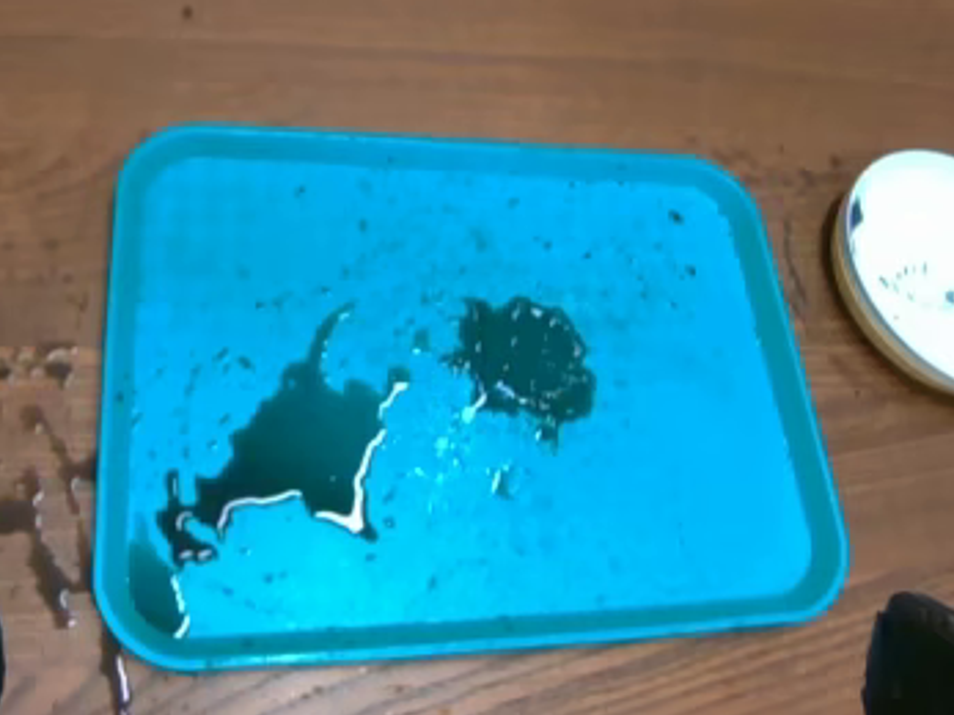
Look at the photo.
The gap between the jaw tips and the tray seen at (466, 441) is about 0.405 m.
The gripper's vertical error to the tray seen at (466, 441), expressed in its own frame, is 0.210 m down.
